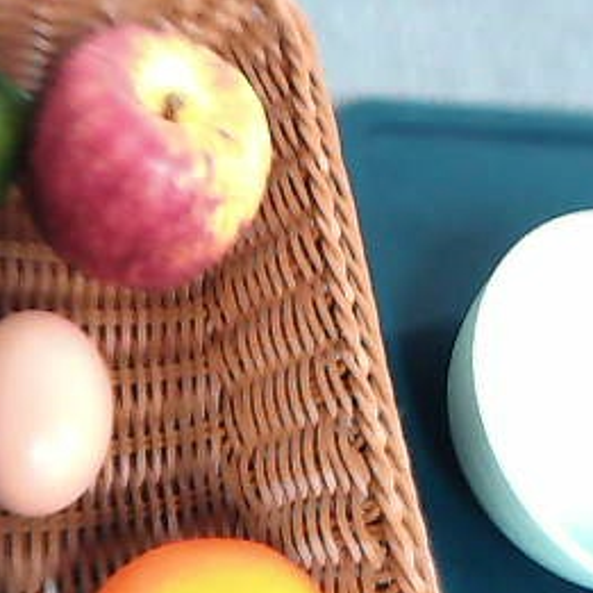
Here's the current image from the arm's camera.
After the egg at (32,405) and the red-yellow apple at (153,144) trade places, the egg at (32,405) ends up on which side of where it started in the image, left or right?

right

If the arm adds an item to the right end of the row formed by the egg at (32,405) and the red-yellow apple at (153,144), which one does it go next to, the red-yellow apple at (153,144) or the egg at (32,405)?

the red-yellow apple

